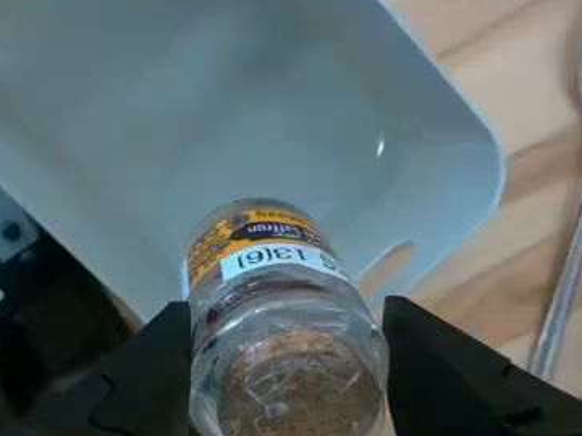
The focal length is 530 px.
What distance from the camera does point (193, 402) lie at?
9.5 cm

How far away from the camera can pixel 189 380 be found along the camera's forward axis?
95mm

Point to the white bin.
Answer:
(36, 128)

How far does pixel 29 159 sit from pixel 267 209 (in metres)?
0.157

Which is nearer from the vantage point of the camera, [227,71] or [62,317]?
[62,317]

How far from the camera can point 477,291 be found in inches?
10.38

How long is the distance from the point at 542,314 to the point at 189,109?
0.644ft

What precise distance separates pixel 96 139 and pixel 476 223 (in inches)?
6.61

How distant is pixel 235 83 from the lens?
23.7 cm

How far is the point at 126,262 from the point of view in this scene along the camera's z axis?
233mm

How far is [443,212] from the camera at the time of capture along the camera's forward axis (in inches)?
7.98

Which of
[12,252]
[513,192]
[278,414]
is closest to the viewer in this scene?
[278,414]

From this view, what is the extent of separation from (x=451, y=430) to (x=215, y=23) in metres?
0.202

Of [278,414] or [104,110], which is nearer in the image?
[278,414]

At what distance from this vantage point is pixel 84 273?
234 millimetres

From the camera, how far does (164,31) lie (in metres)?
0.230

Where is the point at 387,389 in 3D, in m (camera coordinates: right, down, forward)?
(0.017, 0.031, 0.096)

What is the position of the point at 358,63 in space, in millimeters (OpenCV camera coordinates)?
(28, -68, 235)
